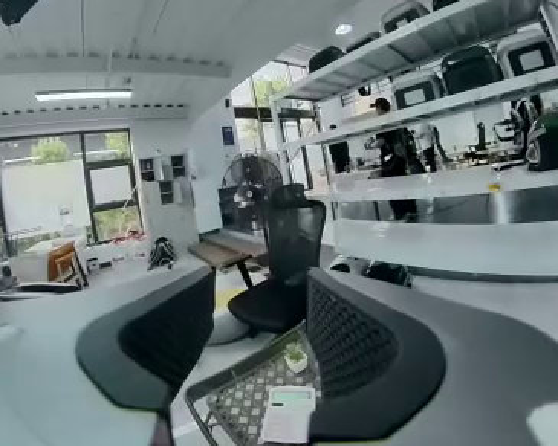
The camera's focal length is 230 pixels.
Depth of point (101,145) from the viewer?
358 cm.
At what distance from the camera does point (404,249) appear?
143 cm.
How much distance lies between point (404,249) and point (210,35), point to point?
274 cm.
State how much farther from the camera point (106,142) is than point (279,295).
206 cm.
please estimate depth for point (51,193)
308 cm.
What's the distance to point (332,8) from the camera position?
148 cm.
